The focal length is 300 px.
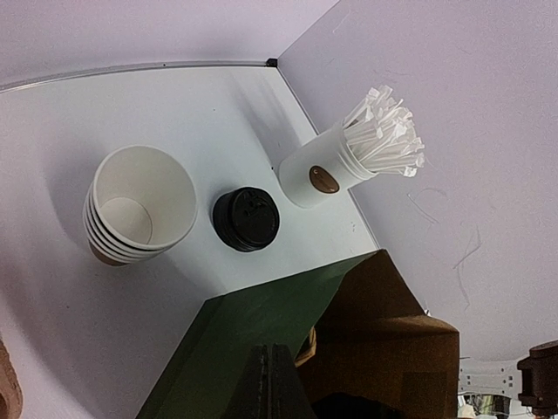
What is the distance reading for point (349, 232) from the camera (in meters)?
0.600

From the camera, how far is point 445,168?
0.531m

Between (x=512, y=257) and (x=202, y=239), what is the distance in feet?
2.016

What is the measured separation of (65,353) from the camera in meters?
0.231

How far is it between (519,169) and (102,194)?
2.168ft

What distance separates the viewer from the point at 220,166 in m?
0.455

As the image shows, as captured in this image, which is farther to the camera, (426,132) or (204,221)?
(426,132)

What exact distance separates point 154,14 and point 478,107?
587 millimetres

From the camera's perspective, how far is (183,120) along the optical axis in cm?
44.2

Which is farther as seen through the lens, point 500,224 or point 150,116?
point 500,224

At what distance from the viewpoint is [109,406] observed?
235 millimetres

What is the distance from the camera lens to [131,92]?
0.398 m

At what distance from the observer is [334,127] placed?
1.447 ft

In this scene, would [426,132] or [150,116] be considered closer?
[150,116]

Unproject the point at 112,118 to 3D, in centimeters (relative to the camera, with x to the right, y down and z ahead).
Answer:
(-22.2, -12.2, 36.6)

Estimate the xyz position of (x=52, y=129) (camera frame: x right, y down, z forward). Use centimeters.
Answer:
(-28.1, -9.6, 30.2)

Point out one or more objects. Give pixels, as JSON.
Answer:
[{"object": "green wall", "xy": [235, 340]}]

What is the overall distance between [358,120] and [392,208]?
317 millimetres
